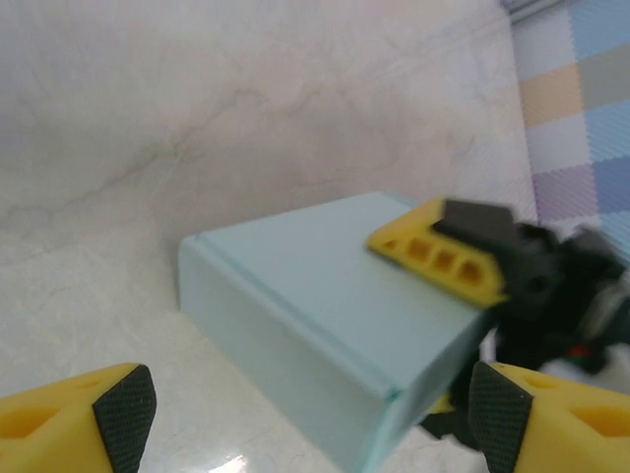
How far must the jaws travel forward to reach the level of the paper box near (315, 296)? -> That'd be 4.8 centimeters.
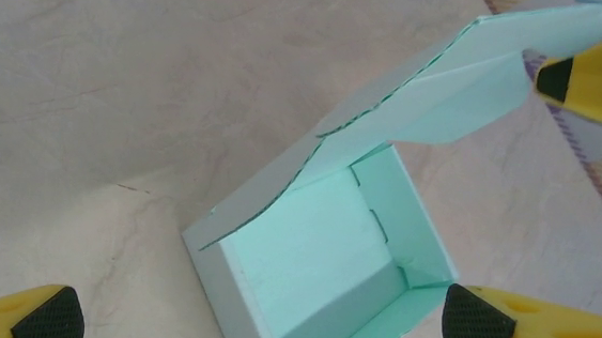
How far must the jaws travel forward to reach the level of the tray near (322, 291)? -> That'd be 12.8 centimeters.
